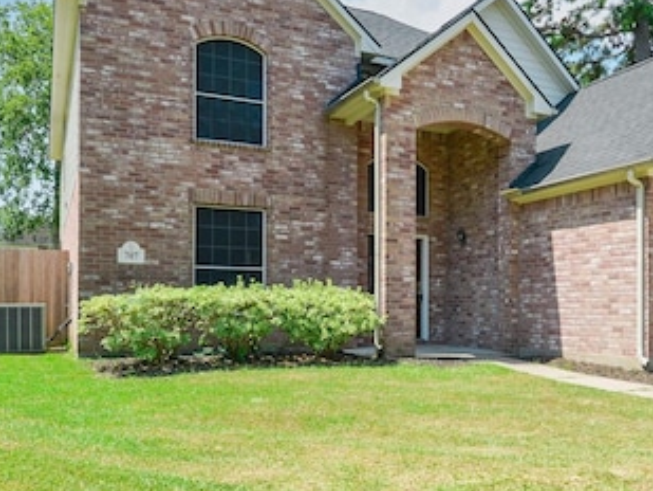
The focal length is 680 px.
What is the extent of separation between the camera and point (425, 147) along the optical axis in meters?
15.6

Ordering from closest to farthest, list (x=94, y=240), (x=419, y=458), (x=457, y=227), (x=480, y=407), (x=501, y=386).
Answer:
(x=419, y=458)
(x=480, y=407)
(x=501, y=386)
(x=94, y=240)
(x=457, y=227)

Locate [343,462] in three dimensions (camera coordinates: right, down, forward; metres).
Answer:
(0.13, 1.61, 4.97)

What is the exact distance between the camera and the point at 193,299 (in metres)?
10.9

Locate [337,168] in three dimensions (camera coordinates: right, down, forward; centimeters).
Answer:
(28, -154, 1423)

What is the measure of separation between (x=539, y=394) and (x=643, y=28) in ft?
59.5

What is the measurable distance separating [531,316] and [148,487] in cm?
957

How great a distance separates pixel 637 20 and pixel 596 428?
19.5 meters

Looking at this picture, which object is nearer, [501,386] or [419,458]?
[419,458]

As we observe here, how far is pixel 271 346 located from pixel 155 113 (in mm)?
4698

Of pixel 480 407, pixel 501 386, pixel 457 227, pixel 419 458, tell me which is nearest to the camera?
pixel 419 458

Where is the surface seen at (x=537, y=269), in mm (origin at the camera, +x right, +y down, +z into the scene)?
(4002, 458, 12469)

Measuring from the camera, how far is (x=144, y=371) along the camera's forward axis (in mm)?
10502

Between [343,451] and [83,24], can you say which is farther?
[83,24]

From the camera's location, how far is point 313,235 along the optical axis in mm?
13871

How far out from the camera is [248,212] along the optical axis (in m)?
13.7

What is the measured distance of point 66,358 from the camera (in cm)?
1249

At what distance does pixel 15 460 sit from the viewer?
5.05m

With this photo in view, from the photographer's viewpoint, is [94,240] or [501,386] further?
[94,240]

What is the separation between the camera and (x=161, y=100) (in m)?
13.2

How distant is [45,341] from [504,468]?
457 inches

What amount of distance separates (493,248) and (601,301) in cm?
309

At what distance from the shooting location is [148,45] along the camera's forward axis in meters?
13.3
